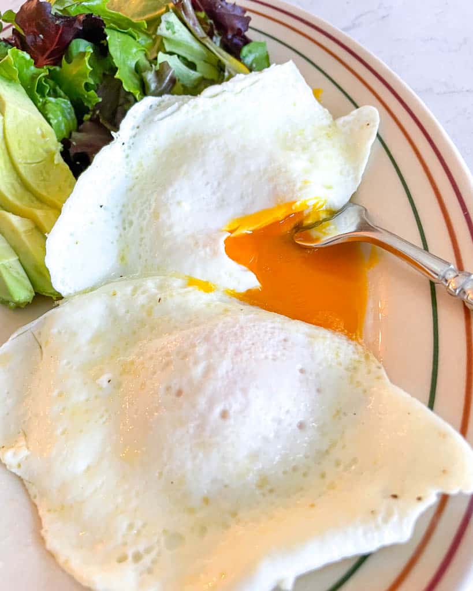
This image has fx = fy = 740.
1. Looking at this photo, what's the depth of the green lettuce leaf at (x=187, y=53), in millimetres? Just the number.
270
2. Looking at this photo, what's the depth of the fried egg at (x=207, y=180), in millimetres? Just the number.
237
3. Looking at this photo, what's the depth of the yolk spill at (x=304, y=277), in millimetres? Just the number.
232
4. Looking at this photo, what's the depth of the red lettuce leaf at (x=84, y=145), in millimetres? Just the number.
259
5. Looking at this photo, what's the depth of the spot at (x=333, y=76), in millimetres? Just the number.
267
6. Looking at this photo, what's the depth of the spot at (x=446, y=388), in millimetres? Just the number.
203
